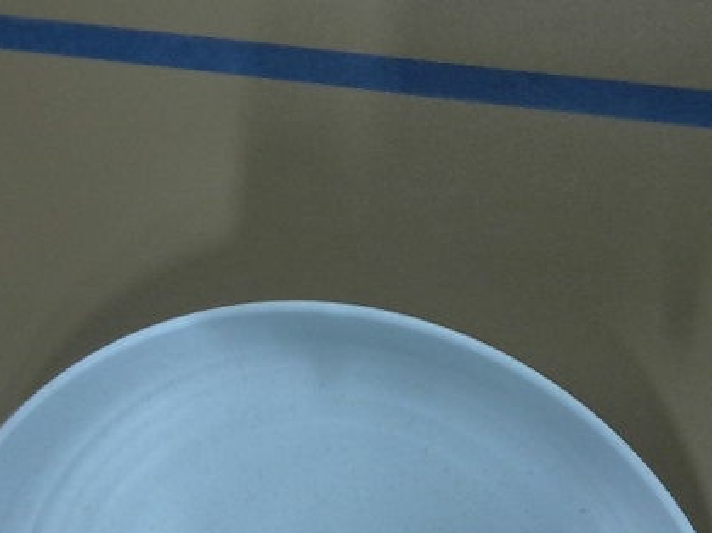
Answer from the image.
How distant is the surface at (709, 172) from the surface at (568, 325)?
0.057 metres
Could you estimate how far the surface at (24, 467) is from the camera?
0.225 metres
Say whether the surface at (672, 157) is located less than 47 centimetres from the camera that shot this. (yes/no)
Yes
